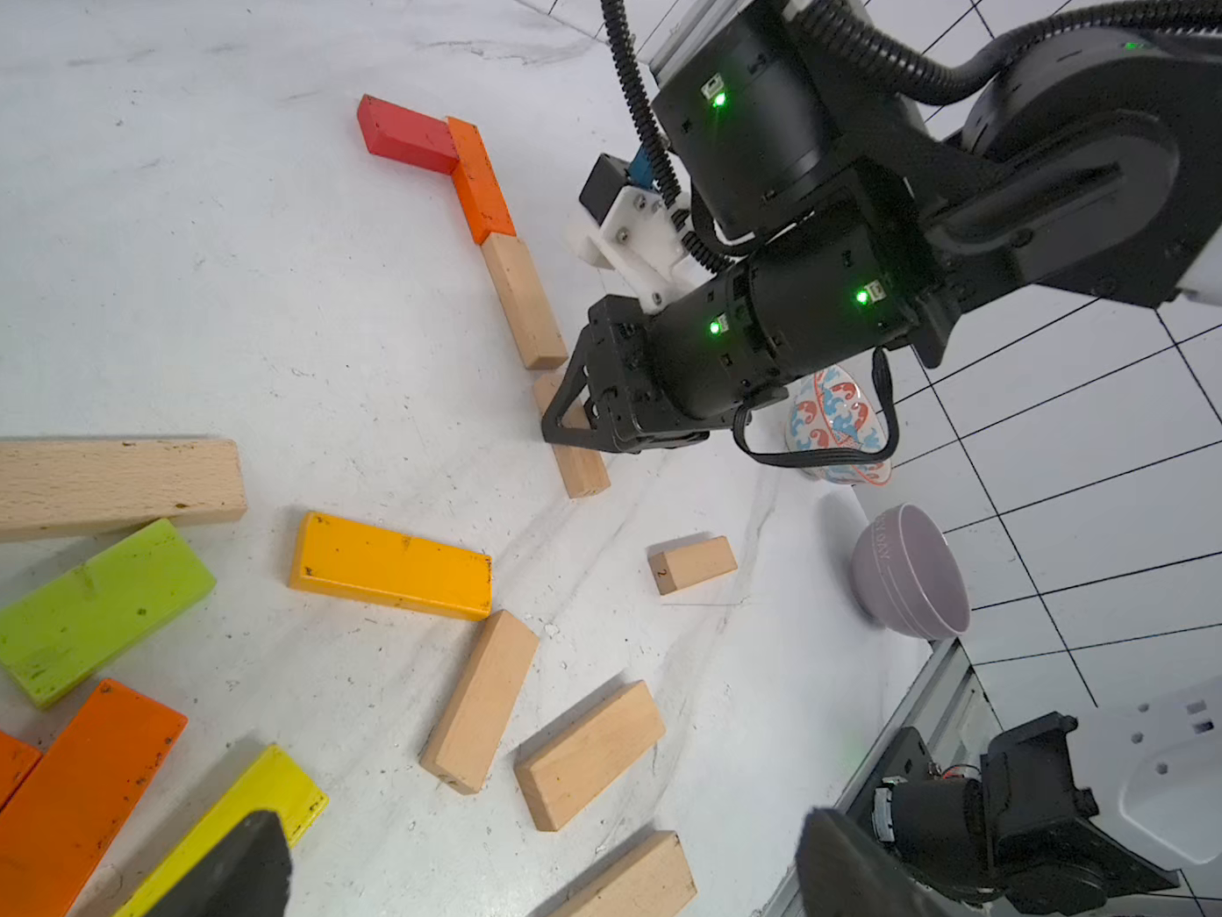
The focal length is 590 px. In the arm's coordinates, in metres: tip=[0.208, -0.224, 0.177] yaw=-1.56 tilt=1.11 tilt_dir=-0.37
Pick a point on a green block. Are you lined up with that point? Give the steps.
Green block: at (133, 588)
Where the gripper would land if it went straight down: (250, 847)
Error right in the image ≈ -0.057 m
Error up in the image ≈ 0.072 m
Image right, in the arm's axes = (cos(yaw), sin(yaw)) = (cos(-1.56), sin(-1.56)) = (0.011, -1.000)
Image up, in the arm's axes = (-sin(yaw), cos(yaw)) = (1.000, 0.011)
Move = error right · image right + error up · image up = -0.057 · (0.011, -1.000) + 0.072 · (1.000, 0.011) = (0.071, 0.058) m
New position = tip + move = (0.208, -0.224) + (0.071, 0.058) = (0.279, -0.166) m
Distance to move = √(0.071² + 0.058²) = 0.092 m
Lined up (within 0.02 m)? 0.092 ≥ 0.02, so no
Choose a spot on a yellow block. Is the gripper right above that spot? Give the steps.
Yellow block: at (355, 562)
Where the gripper would land if it went straight down: (250, 847)
Error right in the image ≈ 0.017 m
Error up in the image ≈ 0.100 m
Image right, in the arm's axes = (cos(yaw), sin(yaw)) = (cos(-1.56), sin(-1.56)) = (0.011, -1.000)
Image up, in the arm's axes = (-sin(yaw), cos(yaw)) = (1.000, 0.011)
Move = error right · image right + error up · image up = 0.017 · (0.011, -1.000) + 0.100 · (1.000, 0.011) = (0.100, -0.016) m
New position = tip + move = (0.208, -0.224) + (0.100, -0.016) = (0.308, -0.240) m
Distance to move = √(0.100² + (-0.016)²) = 0.101 m
Lined up (within 0.02 m)? 0.101 ≥ 0.02, so no
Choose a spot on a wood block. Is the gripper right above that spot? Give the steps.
Wood block: at (4, 489)
Where the gripper would land if it went straight down: (250, 847)
Error right in the image ≈ -0.100 m
Error up in the image ≈ 0.094 m
Image right, in the arm's axes = (cos(yaw), sin(yaw)) = (cos(-1.56), sin(-1.56)) = (0.011, -1.000)
Image up, in the arm's axes = (-sin(yaw), cos(yaw)) = (1.000, 0.011)
Move = error right · image right + error up · image up = -0.100 · (0.011, -1.000) + 0.094 · (1.000, 0.011) = (0.093, 0.101) m
New position = tip + move = (0.208, -0.224) + (0.093, 0.101) = (0.301, -0.123) m
Distance to move = √(0.093² + 0.101²) = 0.137 m
Lined up (within 0.02 m)? 0.137 ≥ 0.02, so no
